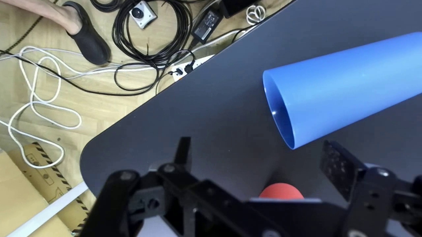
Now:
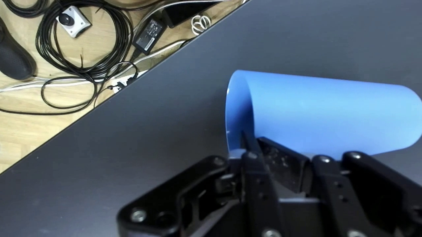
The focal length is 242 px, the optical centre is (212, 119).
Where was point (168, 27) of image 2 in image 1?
[224, 17]
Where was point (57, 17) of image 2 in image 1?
[130, 11]
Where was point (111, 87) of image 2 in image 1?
[171, 72]
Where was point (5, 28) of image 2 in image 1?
[89, 21]
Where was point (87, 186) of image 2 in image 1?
[167, 140]
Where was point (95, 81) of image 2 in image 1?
[157, 67]
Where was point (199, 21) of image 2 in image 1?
[254, 11]
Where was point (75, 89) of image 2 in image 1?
[141, 74]
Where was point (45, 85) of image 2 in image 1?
[117, 70]
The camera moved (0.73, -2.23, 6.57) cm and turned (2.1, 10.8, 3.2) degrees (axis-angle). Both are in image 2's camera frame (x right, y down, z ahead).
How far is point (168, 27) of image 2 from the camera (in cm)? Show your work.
In image 1: (224, 17)
Lens distortion: small
With the camera's turn undone = (224, 17) rotated by (-2.1, -10.8, -3.2) degrees = (173, 27)
Shift in x = 173 - 168 = 5 px, too small to triangulate
Depth by eye ≈ 92.8 cm
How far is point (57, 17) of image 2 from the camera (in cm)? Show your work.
In image 1: (130, 11)
Lens distortion: small
With the camera's turn undone = (130, 11) rotated by (-2.1, -10.8, -3.2) degrees = (70, 19)
Shift in x = 70 - 57 = 13 px
Pixels from centre = 70 - 212 = -142 px
Depth = (focal length * move right - pixels from centre * move ahead) / shift = (242 * 0.73 - (-142) * 6.57) / 13 = (176.66 - (-932.94)) / 13 = 1109.6 / 13 = 85.4 cm
